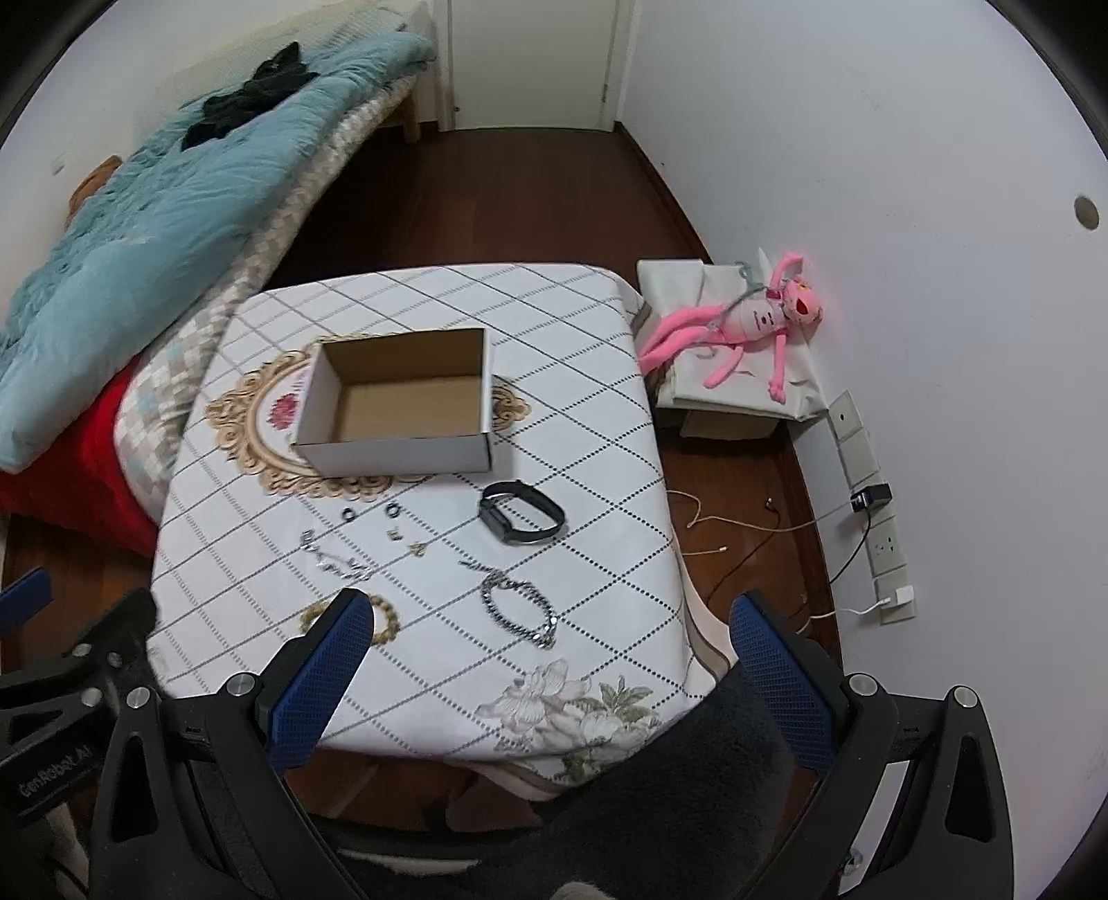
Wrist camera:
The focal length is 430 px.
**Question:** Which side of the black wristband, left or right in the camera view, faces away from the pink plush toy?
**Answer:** left

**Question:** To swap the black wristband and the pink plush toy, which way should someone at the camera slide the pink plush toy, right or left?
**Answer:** left

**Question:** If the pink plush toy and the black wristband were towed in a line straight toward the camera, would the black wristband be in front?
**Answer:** yes

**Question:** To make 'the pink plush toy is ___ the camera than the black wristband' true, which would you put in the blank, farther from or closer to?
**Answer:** farther from

